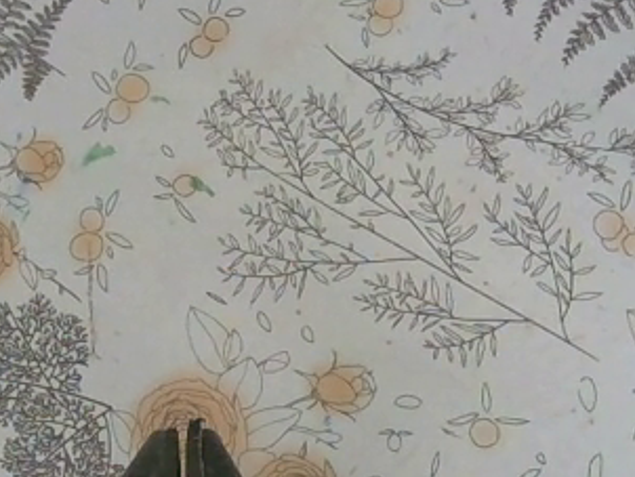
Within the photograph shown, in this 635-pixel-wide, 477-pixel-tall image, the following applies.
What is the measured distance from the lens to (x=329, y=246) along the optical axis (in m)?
0.287

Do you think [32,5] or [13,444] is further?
[32,5]

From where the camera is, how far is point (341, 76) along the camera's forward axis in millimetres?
300

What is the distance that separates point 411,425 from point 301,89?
0.122m

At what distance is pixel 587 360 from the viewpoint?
0.891ft

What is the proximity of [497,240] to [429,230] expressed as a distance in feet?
0.071

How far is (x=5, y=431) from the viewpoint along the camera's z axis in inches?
11.08

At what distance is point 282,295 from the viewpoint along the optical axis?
11.19 inches

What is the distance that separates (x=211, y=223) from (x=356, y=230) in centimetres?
5.0

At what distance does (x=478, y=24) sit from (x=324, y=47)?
0.051 m

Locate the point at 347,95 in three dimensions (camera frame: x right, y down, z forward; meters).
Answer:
(0.009, -0.049, 0.298)

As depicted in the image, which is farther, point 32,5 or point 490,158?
point 32,5

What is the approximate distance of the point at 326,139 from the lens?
29.5 cm

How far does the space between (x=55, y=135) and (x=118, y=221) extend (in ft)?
0.140

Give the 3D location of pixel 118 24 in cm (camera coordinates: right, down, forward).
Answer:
(-7.5, -8.0, 31.3)

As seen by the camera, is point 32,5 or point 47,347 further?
point 32,5

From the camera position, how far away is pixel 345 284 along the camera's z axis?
28.4 cm

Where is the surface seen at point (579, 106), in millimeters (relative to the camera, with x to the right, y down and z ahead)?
(83, -42, 290)

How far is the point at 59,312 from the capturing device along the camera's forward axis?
0.951ft

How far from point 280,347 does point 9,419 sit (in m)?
0.102

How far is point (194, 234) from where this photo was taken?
292mm
